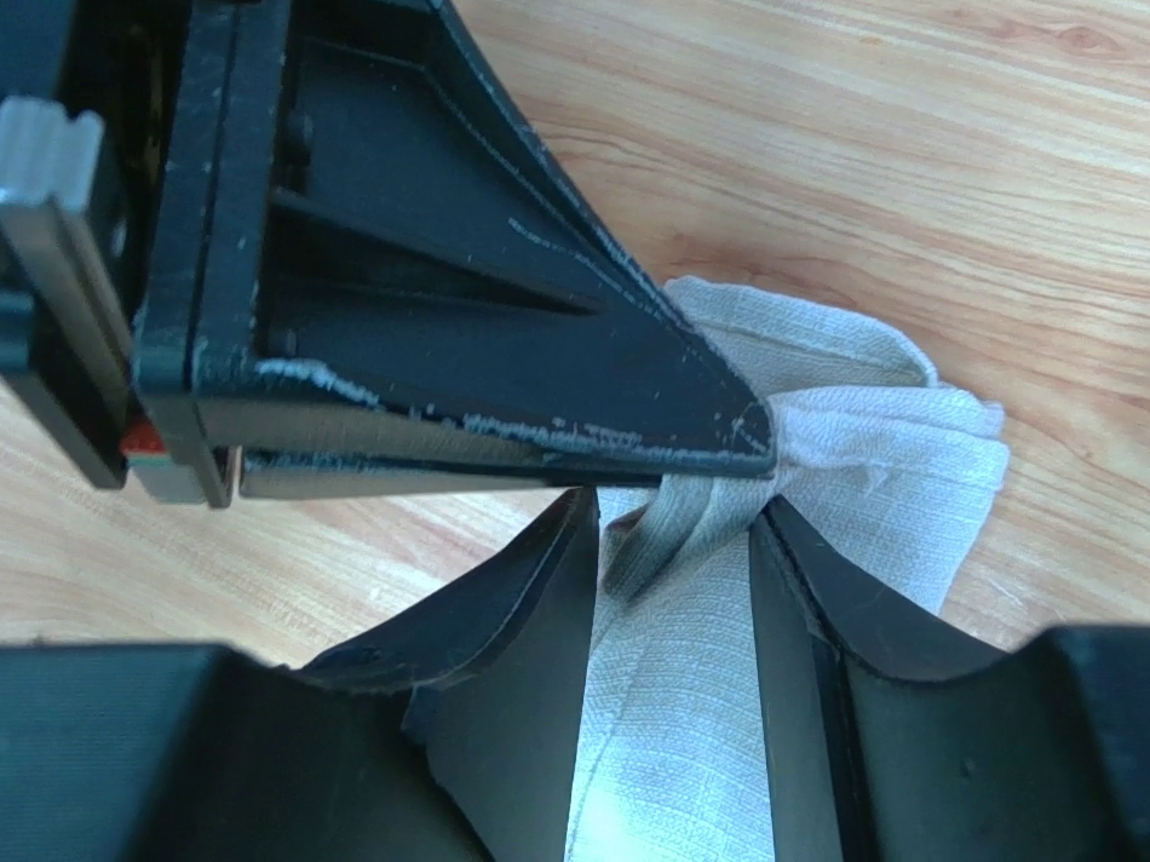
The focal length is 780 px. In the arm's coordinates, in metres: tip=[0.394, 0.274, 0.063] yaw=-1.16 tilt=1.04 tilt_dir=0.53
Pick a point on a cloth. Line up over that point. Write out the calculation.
Cloth: at (892, 454)
Spot straight below the gripper: (689, 515)
Error right in the image: about 0.044 m
Error up in the image: about 0.013 m
Image right, in the arm's axes = (cos(yaw), sin(yaw)) = (cos(-1.16), sin(-1.16)) = (0.399, -0.917)
Image up, in the arm's axes = (-sin(yaw), cos(yaw)) = (0.917, 0.399)
Move = error right * image right + error up * image up = 0.044 * (0.399, -0.917) + 0.013 * (0.917, 0.399) = (0.029, -0.035) m
Goal = tip + move = (0.394, 0.274) + (0.029, -0.035) = (0.423, 0.239) m
Distance to move = sqrt(0.029^2 + (-0.035)^2) = 0.045 m
Lined up before the move (within 0.02 m)? 0.045 >= 0.02, so no
